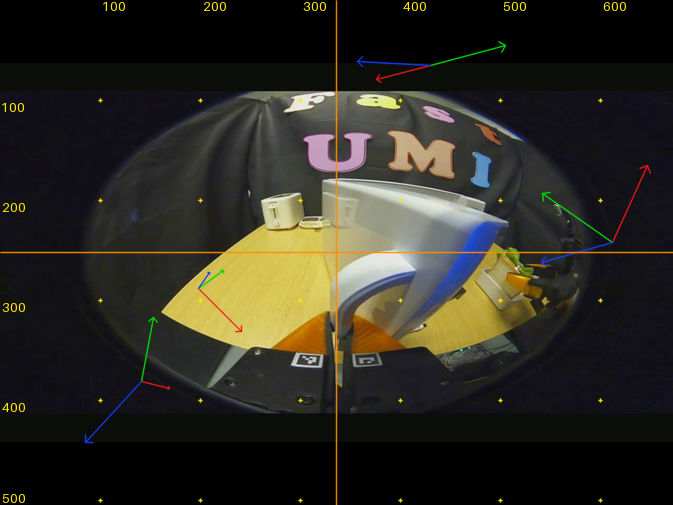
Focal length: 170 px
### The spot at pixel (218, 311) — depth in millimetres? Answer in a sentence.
In this image, the depth of the spot at pixel (218, 311) is roughly 262 mm.

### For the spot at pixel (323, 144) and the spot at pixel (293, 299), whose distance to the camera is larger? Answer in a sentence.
As for the spot at pixel (323, 144) and the spot at pixel (293, 299), the farther away is the spot at pixel (323, 144).

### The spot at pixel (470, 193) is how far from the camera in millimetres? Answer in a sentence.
Along the camera's viewing axis, the spot at pixel (470, 193) is 604 mm out.

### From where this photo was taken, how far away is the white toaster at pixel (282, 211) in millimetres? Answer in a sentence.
In this image, the depth of the white toaster at pixel (282, 211) is roughly 617 mm.

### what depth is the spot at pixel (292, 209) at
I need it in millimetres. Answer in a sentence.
From where the picture was taken, the spot at pixel (292, 209) is about 645 mm away.

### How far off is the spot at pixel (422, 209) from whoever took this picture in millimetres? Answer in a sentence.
From the lens, the spot at pixel (422, 209) is about 71 mm away.

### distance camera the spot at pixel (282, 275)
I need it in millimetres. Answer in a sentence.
Seen from the camera, the spot at pixel (282, 275) lies at a depth of 393 mm.

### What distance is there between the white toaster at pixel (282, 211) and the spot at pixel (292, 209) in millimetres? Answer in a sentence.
A string stretched from the white toaster at pixel (282, 211) to the spot at pixel (292, 209) would measure 45 mm.

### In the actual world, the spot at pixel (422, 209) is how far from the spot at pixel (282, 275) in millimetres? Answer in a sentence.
Between the spot at pixel (422, 209) and the spot at pixel (282, 275), the distance is 375 mm.

